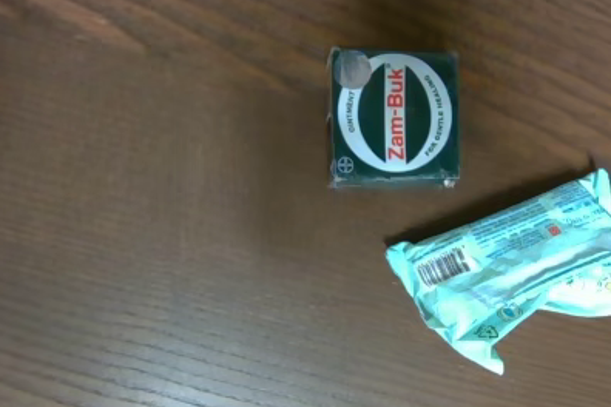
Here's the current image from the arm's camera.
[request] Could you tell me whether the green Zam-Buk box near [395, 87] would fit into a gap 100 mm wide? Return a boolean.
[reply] True
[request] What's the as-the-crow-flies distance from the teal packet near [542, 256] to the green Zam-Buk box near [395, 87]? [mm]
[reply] 107
